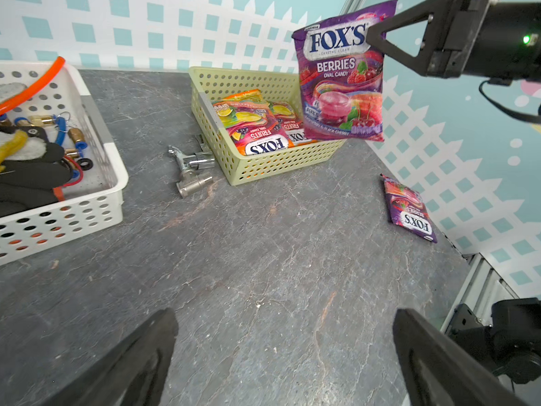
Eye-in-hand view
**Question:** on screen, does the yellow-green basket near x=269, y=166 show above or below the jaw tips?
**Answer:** The yellow-green basket near x=269, y=166 appears above the jaw tips in the picture.

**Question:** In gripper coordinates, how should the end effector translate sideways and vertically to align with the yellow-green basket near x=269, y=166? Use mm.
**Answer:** You'd move 20 mm left and 58 mm down.

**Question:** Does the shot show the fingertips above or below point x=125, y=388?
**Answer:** In the shot, the fingertips are above point x=125, y=388.

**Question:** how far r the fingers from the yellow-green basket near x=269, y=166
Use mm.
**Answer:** Close to 338 mm.

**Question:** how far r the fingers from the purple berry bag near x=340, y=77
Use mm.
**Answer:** Close to 301 mm.

